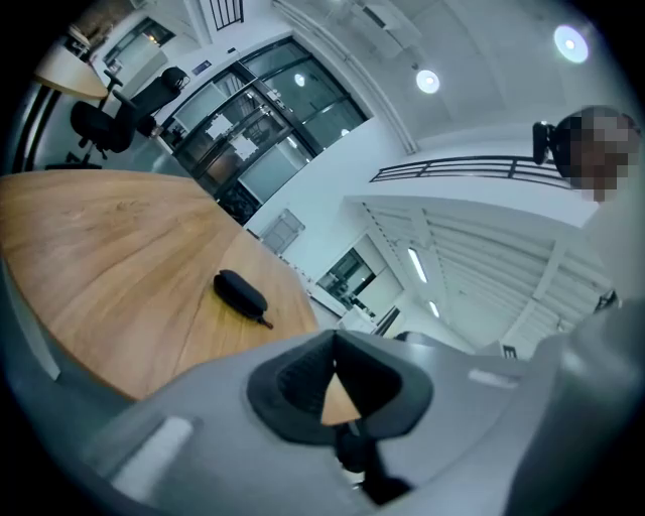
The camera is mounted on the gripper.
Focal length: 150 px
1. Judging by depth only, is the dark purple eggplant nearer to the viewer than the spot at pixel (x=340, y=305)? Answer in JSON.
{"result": null}
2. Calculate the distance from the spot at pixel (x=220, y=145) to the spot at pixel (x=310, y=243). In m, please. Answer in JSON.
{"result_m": 3.14}
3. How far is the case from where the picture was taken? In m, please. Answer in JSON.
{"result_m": 0.34}
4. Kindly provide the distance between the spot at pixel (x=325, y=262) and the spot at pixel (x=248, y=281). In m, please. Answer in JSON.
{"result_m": 3.38}
